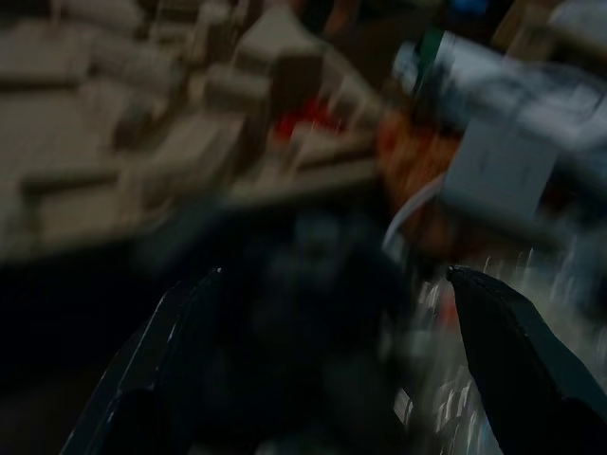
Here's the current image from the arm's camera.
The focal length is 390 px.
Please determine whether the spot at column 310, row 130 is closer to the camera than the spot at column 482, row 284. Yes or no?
No
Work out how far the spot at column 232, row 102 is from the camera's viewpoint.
Approx. 29.6 centimetres
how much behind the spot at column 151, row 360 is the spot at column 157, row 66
Approx. 21.8 centimetres
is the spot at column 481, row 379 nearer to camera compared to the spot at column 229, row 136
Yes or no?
Yes
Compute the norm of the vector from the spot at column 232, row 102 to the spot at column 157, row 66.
Approx. 6.0 centimetres
